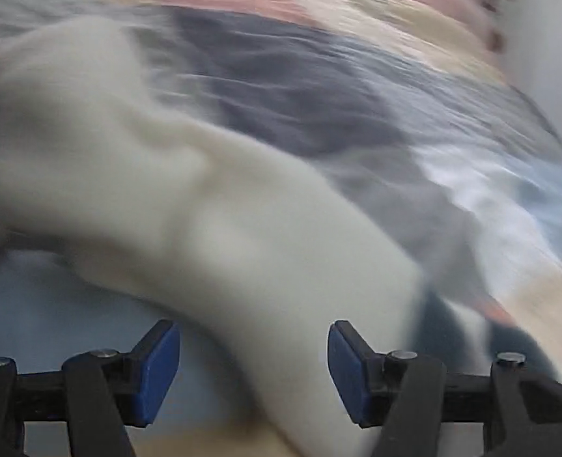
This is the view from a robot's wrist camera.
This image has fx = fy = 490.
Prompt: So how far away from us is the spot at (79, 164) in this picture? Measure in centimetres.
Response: 17.0 cm

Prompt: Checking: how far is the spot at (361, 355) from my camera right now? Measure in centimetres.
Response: 11.1 cm

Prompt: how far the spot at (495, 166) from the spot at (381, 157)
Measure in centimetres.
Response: 19.9 cm

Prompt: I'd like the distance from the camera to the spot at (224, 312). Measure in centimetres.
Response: 18.9 cm

